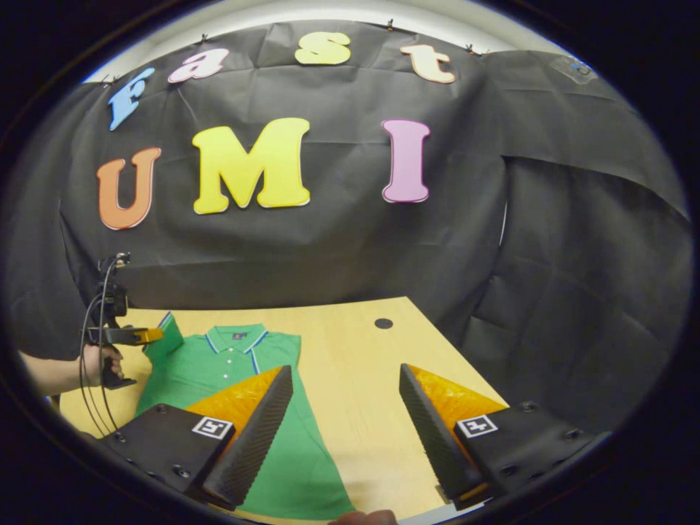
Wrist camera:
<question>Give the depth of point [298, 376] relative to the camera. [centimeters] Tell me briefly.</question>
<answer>About 44.0 cm from the camera.</answer>
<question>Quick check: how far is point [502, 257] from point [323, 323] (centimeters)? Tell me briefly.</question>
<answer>roughly 72.2 cm</answer>
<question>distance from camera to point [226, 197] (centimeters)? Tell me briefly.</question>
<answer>Maybe 58.4 cm.</answer>
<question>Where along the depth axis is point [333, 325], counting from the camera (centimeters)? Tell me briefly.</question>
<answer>Estimated at 64.7 cm.</answer>
